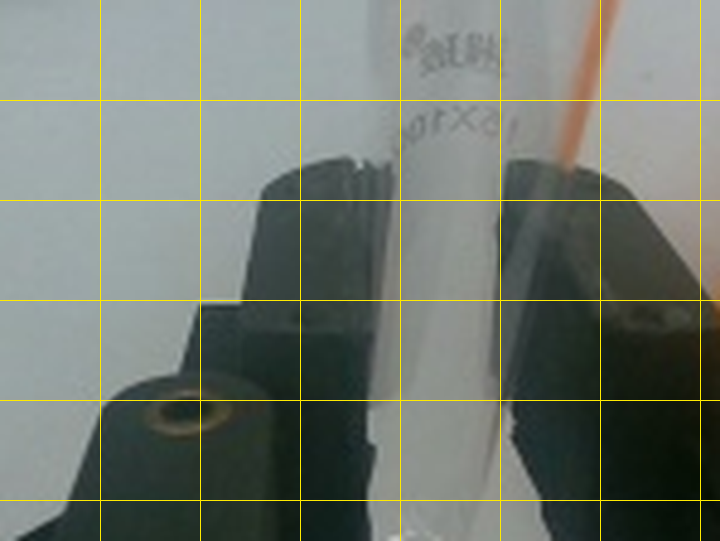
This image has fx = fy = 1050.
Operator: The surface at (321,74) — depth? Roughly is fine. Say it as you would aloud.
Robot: twenty-eight centimetres
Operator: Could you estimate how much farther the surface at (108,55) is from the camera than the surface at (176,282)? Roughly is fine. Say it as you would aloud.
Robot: five centimetres
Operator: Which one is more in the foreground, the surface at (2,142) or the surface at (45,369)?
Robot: the surface at (45,369)
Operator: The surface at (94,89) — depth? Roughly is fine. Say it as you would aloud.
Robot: twenty-eight centimetres
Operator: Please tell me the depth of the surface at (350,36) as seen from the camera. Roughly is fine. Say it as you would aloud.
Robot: twenty-eight centimetres
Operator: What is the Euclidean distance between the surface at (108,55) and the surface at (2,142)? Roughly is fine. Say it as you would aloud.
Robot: four centimetres
